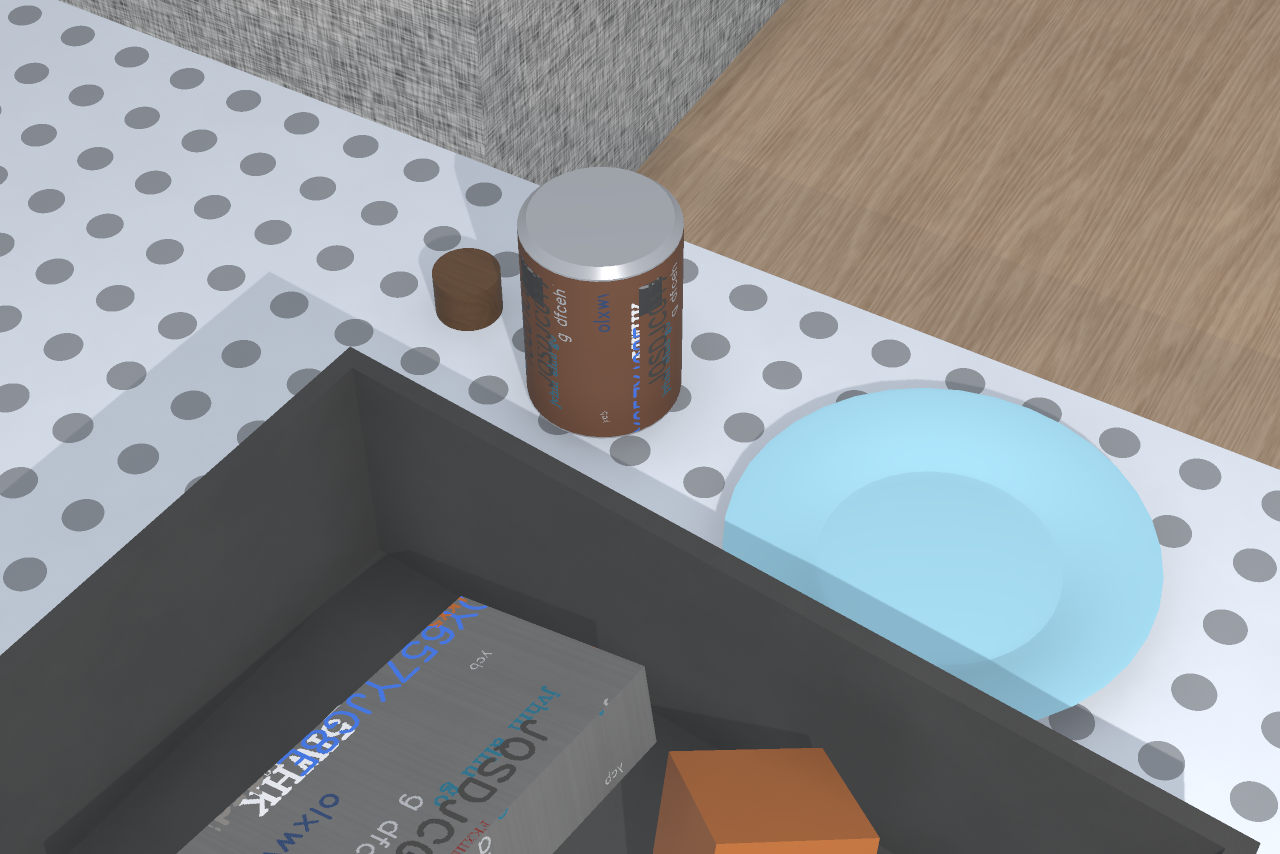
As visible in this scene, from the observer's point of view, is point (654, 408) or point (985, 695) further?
point (654, 408)

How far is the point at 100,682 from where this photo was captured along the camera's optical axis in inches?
31.05

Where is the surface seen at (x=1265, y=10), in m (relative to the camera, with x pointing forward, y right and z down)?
(2.205, 0.665, -0.443)

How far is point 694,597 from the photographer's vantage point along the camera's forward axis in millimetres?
792

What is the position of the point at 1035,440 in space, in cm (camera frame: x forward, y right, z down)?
(95.5, 18.2, 0.6)

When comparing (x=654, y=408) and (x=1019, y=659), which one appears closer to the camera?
(x=1019, y=659)

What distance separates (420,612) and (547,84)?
95.7 cm

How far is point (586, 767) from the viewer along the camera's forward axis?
2.421ft

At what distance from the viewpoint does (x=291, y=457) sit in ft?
2.73

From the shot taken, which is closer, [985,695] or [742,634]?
[985,695]

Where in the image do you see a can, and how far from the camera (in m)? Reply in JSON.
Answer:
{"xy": [602, 300], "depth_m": 0.903}

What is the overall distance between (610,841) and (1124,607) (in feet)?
0.80

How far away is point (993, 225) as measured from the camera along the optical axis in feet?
6.49

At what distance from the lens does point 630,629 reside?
836 mm

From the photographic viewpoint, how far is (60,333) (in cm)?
102.3

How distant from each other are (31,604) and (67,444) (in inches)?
3.71

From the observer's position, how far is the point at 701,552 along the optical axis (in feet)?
2.54
